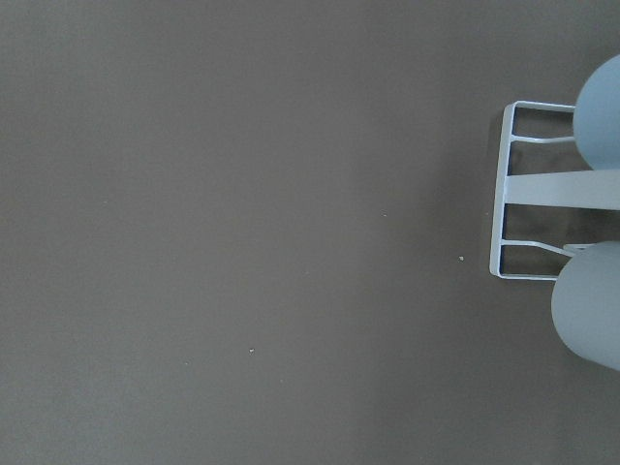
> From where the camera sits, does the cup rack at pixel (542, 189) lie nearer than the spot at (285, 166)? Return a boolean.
True
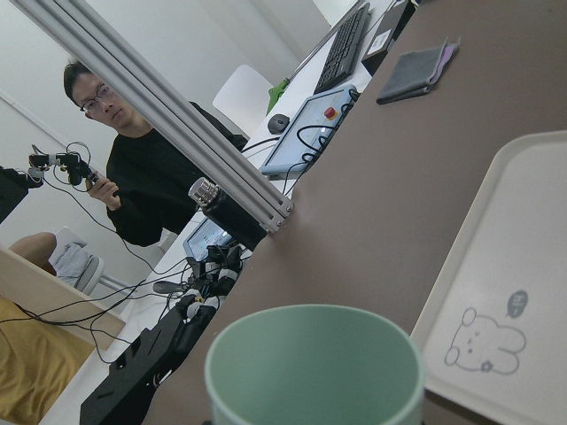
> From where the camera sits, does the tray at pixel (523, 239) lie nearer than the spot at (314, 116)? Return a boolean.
True
